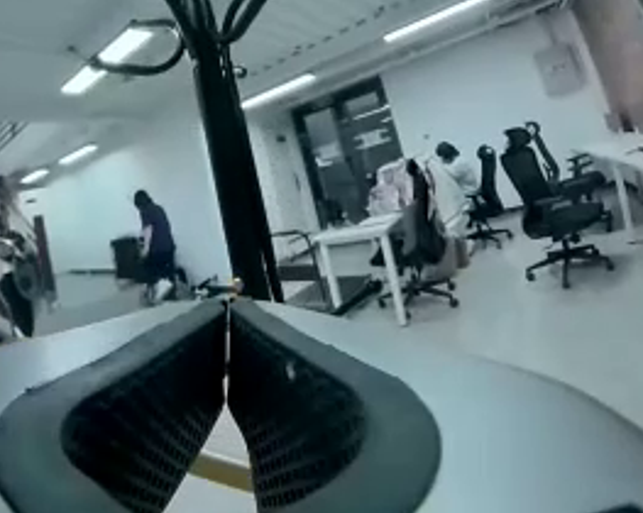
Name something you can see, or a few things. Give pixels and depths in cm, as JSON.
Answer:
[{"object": "rack", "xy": [218, 91], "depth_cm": 36.1}]

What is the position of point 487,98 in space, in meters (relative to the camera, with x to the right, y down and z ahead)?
(2.246, -1.862, 4.516)

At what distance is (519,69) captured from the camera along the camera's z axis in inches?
170.06

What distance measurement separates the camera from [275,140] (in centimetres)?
476.9

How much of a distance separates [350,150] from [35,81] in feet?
12.743

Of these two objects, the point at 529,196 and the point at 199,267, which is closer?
the point at 529,196

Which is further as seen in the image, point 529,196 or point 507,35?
point 507,35

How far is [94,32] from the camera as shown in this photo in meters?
2.267

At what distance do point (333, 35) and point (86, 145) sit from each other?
354.3 cm

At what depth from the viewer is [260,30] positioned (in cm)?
327.4

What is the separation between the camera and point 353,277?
12.220 ft

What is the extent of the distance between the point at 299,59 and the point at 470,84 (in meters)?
2.283

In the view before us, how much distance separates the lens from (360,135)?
4575 millimetres

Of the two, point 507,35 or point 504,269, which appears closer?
point 504,269

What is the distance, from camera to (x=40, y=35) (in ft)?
6.569

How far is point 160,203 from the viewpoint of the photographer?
4.337 meters

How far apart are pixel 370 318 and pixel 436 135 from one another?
2807 millimetres

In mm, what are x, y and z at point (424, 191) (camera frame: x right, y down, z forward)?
(814, -474, 2965)
